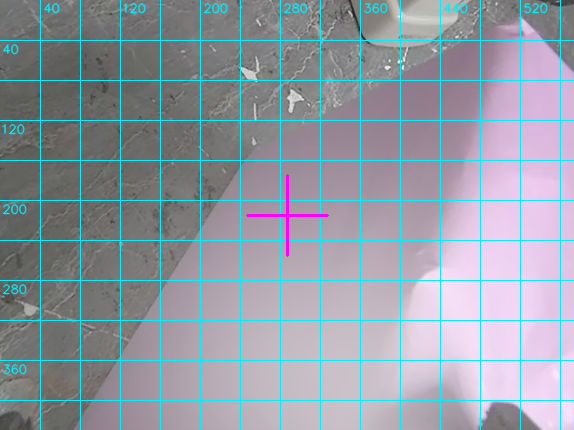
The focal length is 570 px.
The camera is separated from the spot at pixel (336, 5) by 0.286 meters.
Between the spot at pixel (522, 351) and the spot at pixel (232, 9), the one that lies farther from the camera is the spot at pixel (232, 9).
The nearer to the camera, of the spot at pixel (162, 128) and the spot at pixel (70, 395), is the spot at pixel (70, 395).
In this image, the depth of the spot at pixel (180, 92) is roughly 0.232 meters.
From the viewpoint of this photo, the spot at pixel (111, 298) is 0.205 meters away.
